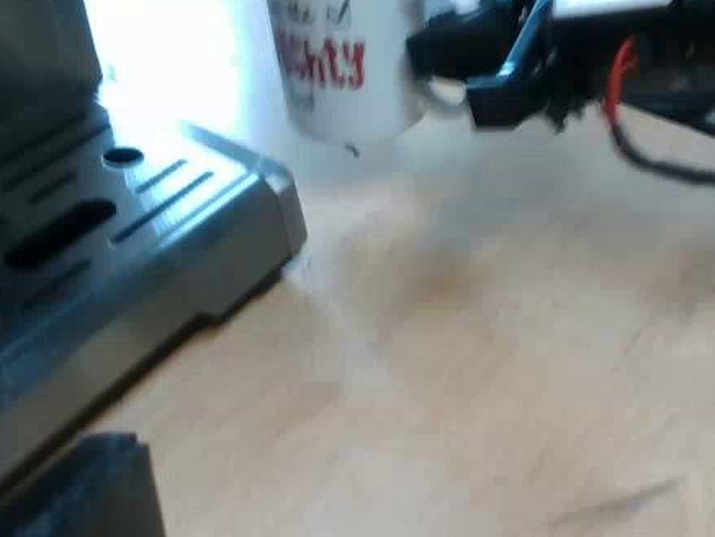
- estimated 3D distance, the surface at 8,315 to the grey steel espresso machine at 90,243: 5 cm.
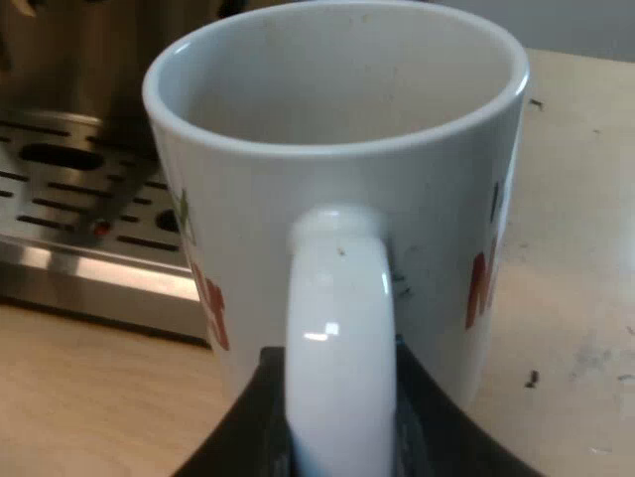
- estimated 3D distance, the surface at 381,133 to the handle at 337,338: 9 cm.
